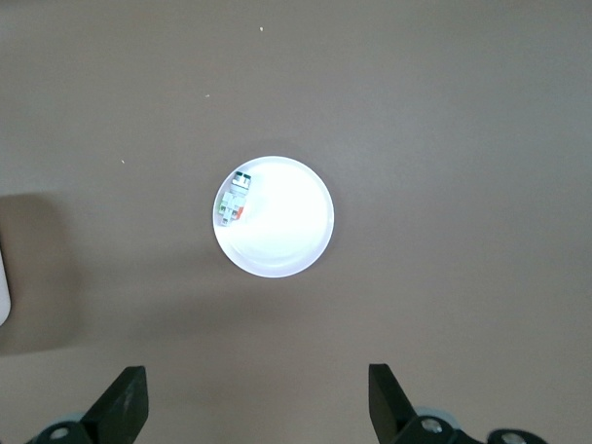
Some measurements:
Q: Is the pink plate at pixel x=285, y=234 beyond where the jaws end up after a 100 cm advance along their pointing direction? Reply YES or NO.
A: NO
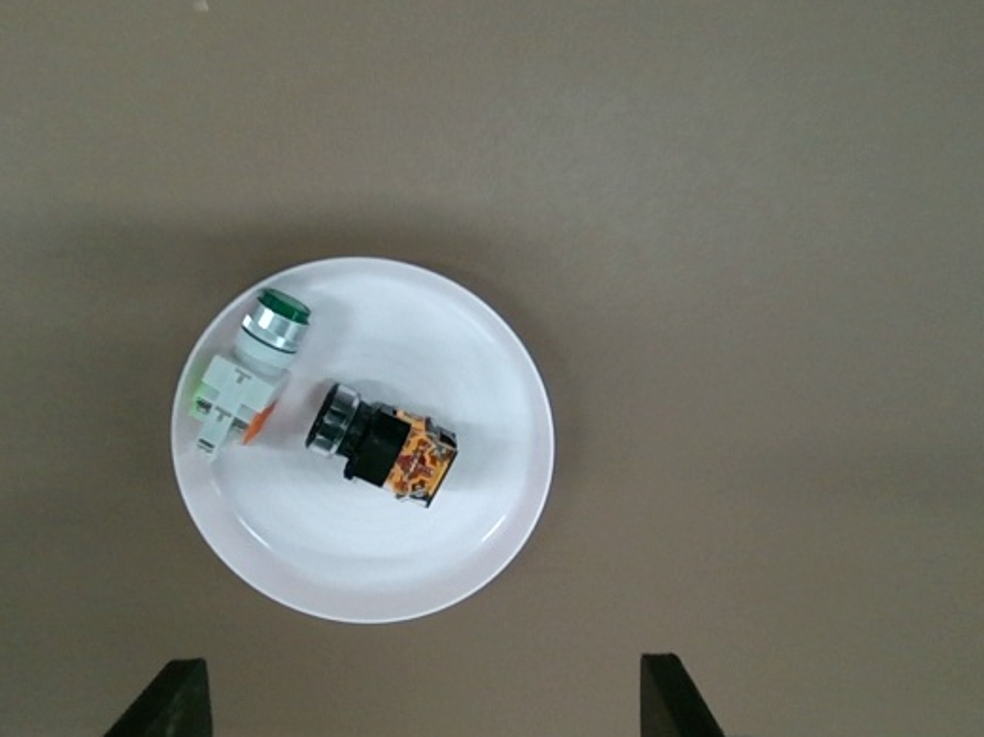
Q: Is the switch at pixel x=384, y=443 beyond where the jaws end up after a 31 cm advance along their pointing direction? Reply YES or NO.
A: NO
